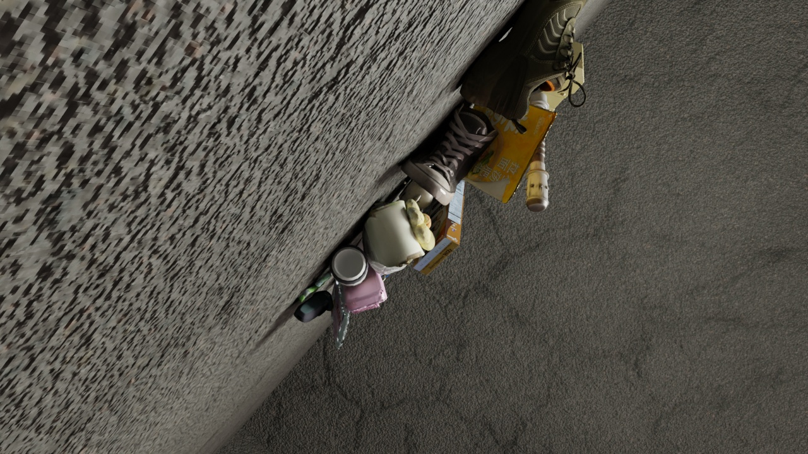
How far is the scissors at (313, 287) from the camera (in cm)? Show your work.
Edges: (298, 301), (330, 272)
Physical size parallel to the image plane ~ 8.0 cm
Apparent size = sqrt((330 - 298)**2 + (301 - 272)**2) = 43 px
Focal length ~ 580 px
Distance from the camera = focal length * physical size / apparent size = 580 * 8.0 / 43 = 107.9 cm
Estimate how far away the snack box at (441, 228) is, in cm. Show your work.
Edges: (464, 181), (427, 274)
Physical size parallel to the image plane ~ 18.8 cm
Apparent size = sqrt((464 - 427)**2 + (274 - 181)**2) = 100 px
Distance from the camera = focal length * physical size / apparent size = 580 * 18.8 / 100 = 109.0 cm
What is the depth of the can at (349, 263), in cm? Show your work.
Edges: (349, 245), (349, 286)
Physical size parallel to the image plane ~ 7.0 cm
Apparent size = 286 - 245 = 41 px
Distance from the camera = focal length * physical size / apparent size = 580 * 7.0 / 41 = 99.0 cm
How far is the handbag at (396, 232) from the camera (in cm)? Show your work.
Edges: (376, 207), (401, 269)
Physical size parallel to the image plane ~ 11.8 cm
Apparent size = sqrt((401 - 376)**2 + (269 - 207)**2) = 67 px
Distance from the camera = focal length * physical size / apparent size = 580 * 11.8 / 67 = 102.1 cm
